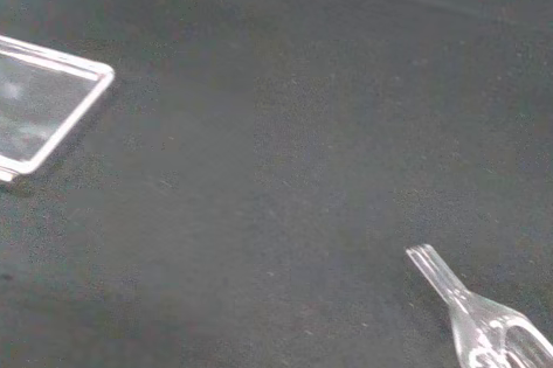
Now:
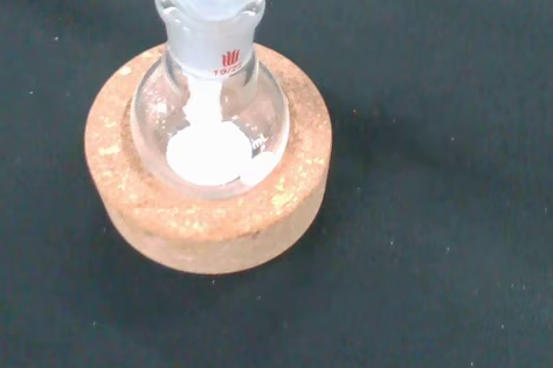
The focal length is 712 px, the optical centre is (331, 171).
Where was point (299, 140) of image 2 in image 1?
out of view
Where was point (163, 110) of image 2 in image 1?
out of view
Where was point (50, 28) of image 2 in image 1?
out of view
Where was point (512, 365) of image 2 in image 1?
out of view
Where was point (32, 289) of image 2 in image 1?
out of view
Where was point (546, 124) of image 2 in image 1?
out of view
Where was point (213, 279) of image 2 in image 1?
out of view
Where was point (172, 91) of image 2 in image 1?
out of view
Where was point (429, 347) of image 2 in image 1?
out of view
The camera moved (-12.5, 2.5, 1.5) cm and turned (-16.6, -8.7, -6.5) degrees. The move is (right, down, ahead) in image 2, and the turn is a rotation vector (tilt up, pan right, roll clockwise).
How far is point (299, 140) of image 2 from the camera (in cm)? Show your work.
Same point in image 1: out of view, so can't triangulate
Estimated depth ≈ 23.5 cm
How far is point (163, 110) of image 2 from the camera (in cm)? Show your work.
Same point in image 1: out of view, so can't triangulate
Estimated depth ≈ 21.5 cm
